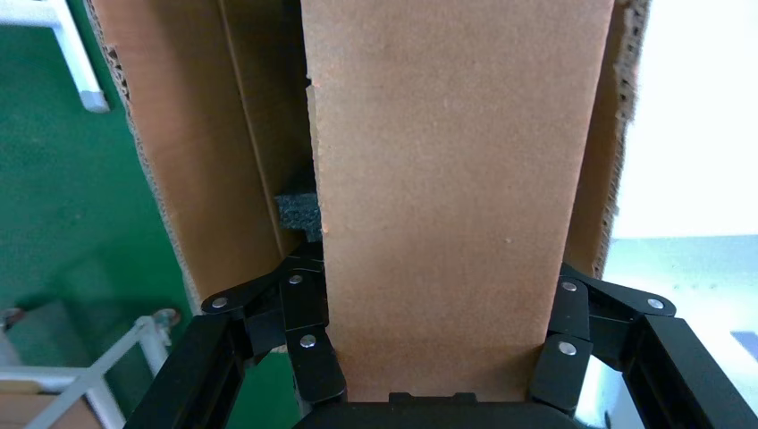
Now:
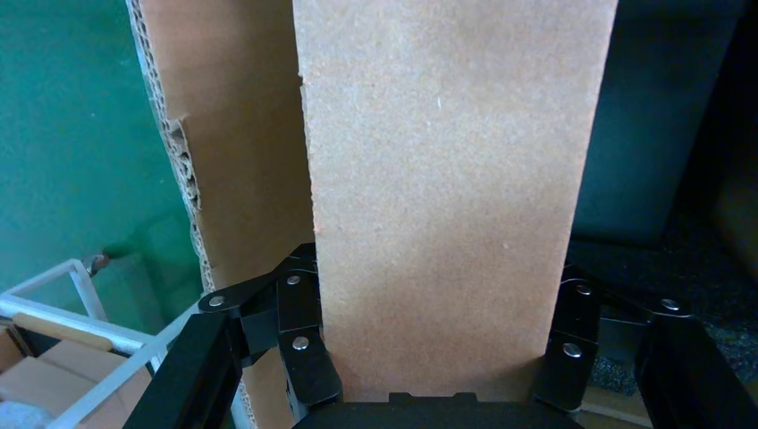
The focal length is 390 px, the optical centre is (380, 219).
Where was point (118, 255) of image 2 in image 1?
[34, 305]
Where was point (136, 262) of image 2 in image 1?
[56, 309]
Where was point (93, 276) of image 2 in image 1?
[7, 330]
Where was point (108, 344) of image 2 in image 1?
[34, 386]
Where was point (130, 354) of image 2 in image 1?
[60, 391]
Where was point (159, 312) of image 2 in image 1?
[89, 358]
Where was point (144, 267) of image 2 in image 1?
[66, 312]
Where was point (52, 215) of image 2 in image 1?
out of view
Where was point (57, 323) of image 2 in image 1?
out of view
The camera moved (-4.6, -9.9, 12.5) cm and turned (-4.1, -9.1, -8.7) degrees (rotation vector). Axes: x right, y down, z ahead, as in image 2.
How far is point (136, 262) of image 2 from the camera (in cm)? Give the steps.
Same point in image 1: (56, 309)
Lens distortion: small
With the camera's turn undone = (56, 309) rotated by (4.1, 9.1, 8.7) degrees = (145, 232)
Disparity in y = 232 - 262 = -30 px
Pixels from centre = 232 - 219 = 13 px
Depth = (focal length * move down - pixels from centre * move ahead) / disparity = (390 * (-9.9) - 13 * 12.5) / (-30) = (-3861 - 162.5) / (-30) = -4023.5 / (-30) = 134.1 cm
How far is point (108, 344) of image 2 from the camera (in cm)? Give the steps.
Same point in image 1: (34, 386)
Lens distortion: small
With the camera's turn undone = (34, 386) rotated by (4.1, 9.1, 8.7) degrees = (122, 295)
Disparity in y = 295 - 344 = -49 px
Pixels from centre = 295 - 219 = 76 px
Depth = (focal length * move down - pixels from centre * move ahead) / disparity = (390 * (-9.9) - 76 * 12.5) / (-49) = (-3861 - 950) / (-49) = -4811 / (-49) = 98.2 cm
